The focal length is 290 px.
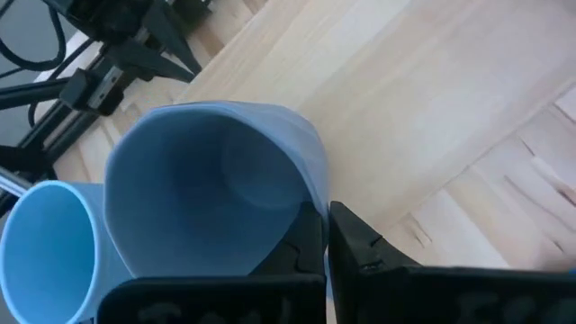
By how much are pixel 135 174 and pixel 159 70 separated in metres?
0.189

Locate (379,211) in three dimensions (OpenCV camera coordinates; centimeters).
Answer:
(5.8, 3.1, 19.0)

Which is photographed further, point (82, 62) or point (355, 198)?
point (82, 62)

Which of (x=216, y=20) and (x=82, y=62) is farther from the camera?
(x=82, y=62)

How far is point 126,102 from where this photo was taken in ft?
1.591

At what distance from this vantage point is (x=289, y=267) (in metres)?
0.061

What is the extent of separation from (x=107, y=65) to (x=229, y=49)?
0.413 feet

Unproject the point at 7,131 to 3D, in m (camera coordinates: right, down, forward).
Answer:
(-0.495, -0.055, 0.509)

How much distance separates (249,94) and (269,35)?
50 mm

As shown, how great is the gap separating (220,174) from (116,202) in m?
0.059

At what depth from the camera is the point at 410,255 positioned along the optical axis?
316mm

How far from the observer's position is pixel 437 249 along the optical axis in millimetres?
308

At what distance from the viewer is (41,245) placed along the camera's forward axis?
0.191 metres

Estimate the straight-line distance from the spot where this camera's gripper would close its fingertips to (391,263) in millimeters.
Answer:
48

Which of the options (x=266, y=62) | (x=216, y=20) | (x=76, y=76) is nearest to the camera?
(x=266, y=62)

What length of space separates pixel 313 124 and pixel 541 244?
0.257 meters

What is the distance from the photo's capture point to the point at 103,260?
0.152 metres

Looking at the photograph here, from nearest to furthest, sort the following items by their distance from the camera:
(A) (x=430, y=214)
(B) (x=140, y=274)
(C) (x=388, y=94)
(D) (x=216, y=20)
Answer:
1. (B) (x=140, y=274)
2. (C) (x=388, y=94)
3. (A) (x=430, y=214)
4. (D) (x=216, y=20)

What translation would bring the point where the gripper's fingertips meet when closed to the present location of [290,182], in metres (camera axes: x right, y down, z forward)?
(-0.010, -0.008, 0.052)

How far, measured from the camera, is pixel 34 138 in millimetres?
513

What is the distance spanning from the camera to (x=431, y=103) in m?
0.185

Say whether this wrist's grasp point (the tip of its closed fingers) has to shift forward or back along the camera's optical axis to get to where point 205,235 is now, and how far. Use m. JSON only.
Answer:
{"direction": "forward", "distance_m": 0.040}

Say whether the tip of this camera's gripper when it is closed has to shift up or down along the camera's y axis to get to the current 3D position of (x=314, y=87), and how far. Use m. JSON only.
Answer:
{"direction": "up", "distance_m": 0.074}

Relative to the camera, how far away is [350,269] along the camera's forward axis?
0.228 ft

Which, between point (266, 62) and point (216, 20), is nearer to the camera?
point (266, 62)

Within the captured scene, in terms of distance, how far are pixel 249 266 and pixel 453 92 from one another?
0.159 meters

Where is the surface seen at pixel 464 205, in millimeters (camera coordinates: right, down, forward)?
(183, 44, 304)
